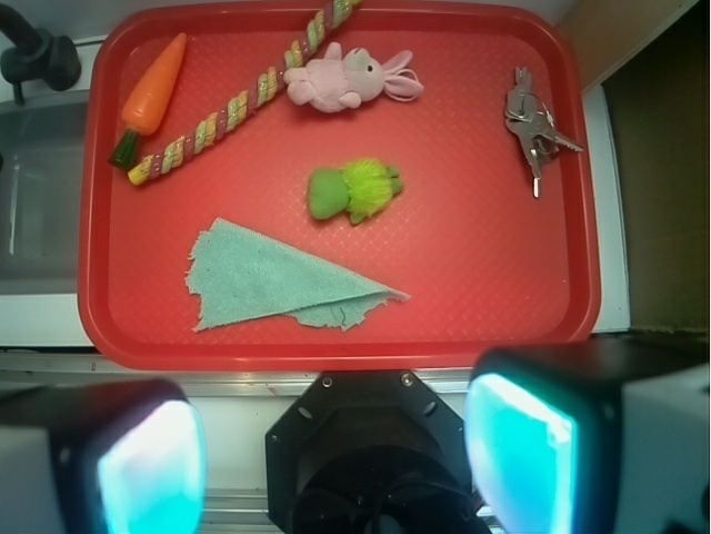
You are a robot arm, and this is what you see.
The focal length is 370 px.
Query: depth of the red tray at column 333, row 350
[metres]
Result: 0.281
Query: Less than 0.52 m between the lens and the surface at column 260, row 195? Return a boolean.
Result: true
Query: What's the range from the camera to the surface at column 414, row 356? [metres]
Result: 0.277
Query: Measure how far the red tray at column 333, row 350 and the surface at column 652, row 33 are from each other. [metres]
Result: 0.319
